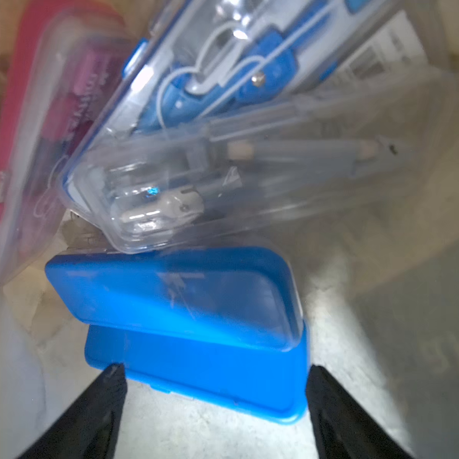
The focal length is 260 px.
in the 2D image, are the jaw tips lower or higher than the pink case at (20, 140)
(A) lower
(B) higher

(A)

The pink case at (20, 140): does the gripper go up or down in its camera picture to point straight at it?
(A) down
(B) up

(B)

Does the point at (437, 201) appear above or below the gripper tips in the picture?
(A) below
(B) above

(B)

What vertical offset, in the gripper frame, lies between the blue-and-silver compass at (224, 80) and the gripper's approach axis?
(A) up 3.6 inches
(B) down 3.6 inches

(A)

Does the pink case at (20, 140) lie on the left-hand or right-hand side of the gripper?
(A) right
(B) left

(B)

